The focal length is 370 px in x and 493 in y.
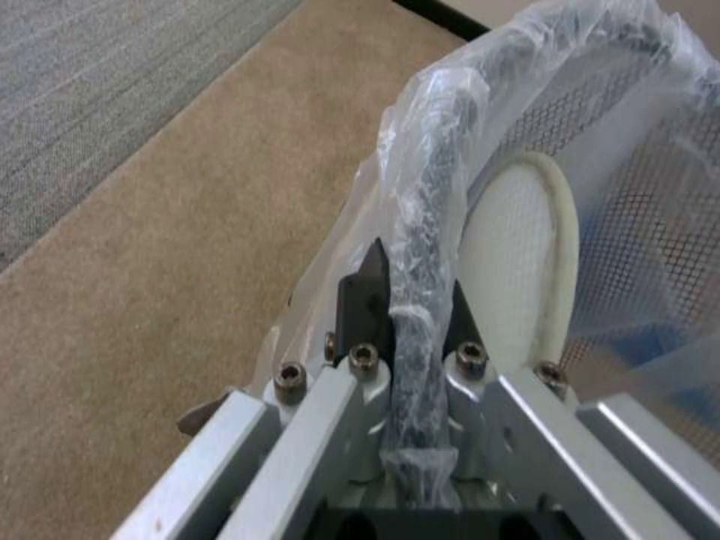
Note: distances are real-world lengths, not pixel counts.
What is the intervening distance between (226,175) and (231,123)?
10.6cm

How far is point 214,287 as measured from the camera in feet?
1.565

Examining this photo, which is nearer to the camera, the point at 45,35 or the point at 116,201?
the point at 116,201

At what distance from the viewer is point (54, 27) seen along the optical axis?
2.193ft

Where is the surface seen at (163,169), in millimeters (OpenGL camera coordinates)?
(-296, 117, -553)

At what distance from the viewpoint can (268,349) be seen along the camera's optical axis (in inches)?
17.49

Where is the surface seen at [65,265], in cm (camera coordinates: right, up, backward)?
(-35.8, 0.7, -44.2)

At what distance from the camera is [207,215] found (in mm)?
530

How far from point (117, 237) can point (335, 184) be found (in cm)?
32.7

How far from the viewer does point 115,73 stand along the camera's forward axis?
25.35 inches

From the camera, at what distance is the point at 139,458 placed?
36.3 centimetres

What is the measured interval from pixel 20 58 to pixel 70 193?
27.9 centimetres

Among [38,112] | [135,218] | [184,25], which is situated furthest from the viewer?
[184,25]

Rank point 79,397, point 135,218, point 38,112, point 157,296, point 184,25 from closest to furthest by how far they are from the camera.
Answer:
point 79,397, point 157,296, point 135,218, point 38,112, point 184,25

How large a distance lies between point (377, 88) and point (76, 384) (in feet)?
2.267

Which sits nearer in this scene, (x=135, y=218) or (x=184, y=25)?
(x=135, y=218)

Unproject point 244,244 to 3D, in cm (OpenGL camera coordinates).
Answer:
(-16.2, 3.0, -52.1)

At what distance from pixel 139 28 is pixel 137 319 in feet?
1.755

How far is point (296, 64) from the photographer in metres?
0.794

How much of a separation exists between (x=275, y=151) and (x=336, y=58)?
0.319 metres

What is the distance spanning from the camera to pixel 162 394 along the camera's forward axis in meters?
0.398

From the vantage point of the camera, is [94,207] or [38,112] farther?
[38,112]

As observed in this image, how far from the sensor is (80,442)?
14.07 inches
